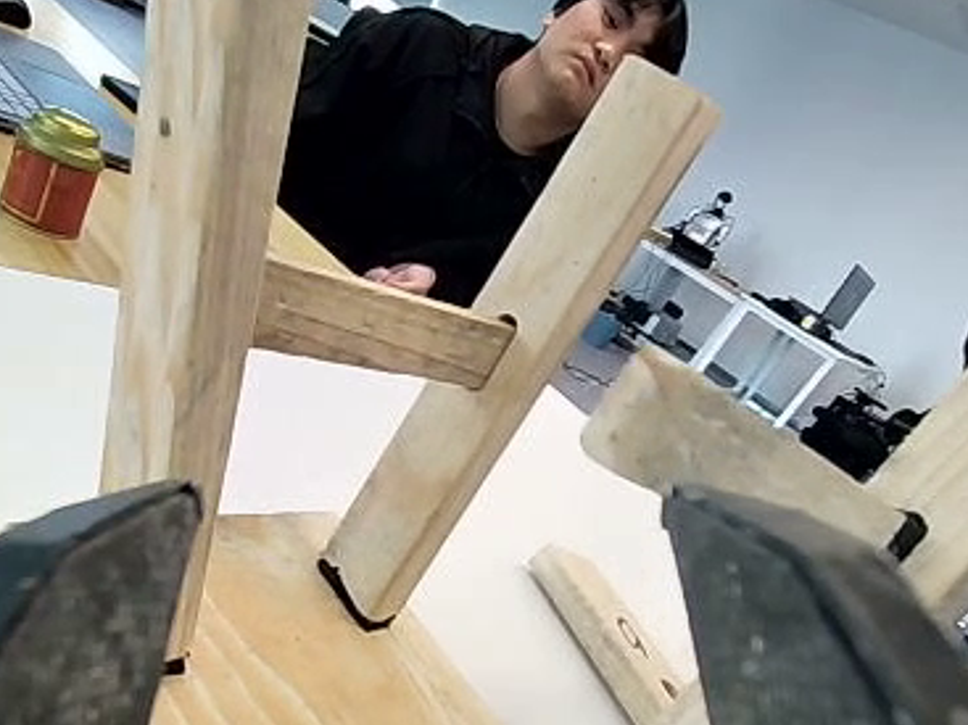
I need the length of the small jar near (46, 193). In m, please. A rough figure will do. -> Roughly 0.08 meters.
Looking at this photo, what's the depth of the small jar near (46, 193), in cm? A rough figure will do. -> Roughly 53 centimeters.
